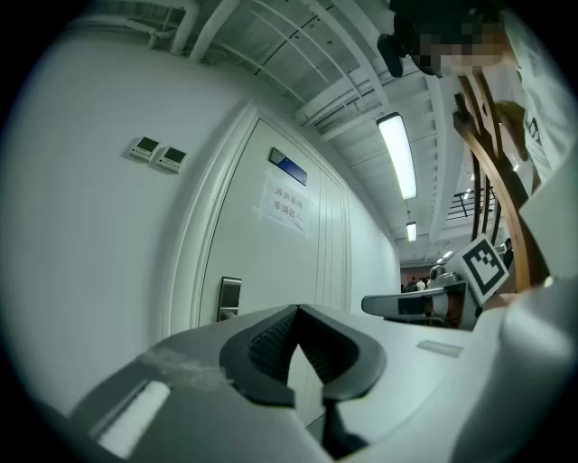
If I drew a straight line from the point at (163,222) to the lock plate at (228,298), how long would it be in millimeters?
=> 324
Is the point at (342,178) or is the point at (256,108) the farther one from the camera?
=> point at (342,178)
